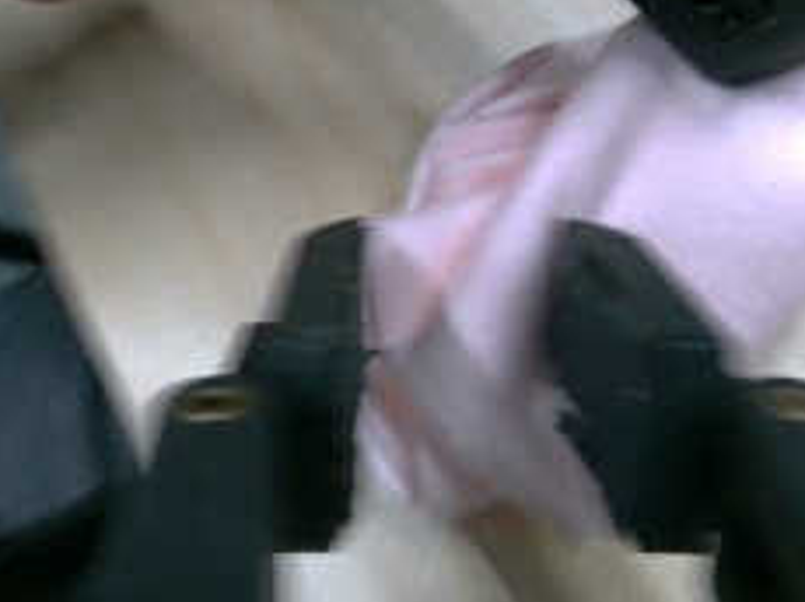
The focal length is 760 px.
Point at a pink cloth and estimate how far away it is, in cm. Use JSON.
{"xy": [740, 176], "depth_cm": 9.7}
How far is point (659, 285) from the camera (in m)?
0.078
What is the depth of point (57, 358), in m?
0.206
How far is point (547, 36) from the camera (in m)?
0.152
